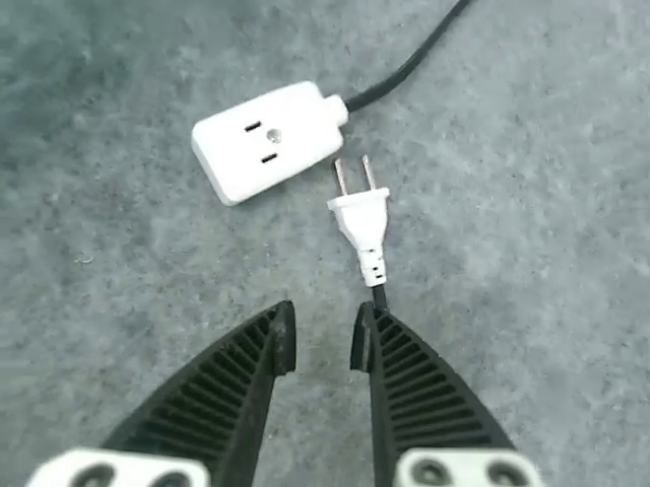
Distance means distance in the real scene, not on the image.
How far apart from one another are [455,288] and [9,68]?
18.8cm

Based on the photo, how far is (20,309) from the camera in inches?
6.01

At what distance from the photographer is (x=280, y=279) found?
180mm

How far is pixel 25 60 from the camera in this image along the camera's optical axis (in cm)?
15.4

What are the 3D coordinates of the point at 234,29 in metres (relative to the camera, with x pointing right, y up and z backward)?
(-0.039, 0.083, -0.178)

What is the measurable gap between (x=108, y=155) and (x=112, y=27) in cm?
4.6

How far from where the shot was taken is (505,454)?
7.7cm

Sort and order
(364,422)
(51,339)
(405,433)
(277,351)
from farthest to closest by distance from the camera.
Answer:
(364,422)
(51,339)
(277,351)
(405,433)

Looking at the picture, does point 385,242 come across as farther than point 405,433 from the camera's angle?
Yes

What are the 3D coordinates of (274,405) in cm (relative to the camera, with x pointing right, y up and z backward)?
(-2.3, -6.3, -17.8)

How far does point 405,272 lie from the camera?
197 mm

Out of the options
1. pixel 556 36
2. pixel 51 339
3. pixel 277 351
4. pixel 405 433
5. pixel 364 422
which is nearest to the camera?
pixel 405 433

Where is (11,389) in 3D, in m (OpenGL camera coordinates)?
(-0.107, -0.048, -0.152)

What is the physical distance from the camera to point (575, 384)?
22.4 cm

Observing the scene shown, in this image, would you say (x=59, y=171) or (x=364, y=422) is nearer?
(x=59, y=171)

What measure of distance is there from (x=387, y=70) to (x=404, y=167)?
0.043 m

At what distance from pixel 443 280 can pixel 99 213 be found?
0.458ft

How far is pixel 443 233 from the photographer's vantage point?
0.668 ft

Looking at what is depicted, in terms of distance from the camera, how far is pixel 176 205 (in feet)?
0.553

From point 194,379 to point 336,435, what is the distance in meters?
0.107

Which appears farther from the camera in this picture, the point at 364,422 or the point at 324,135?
the point at 364,422

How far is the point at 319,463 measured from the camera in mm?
183

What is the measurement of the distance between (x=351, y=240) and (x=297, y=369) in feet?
0.183
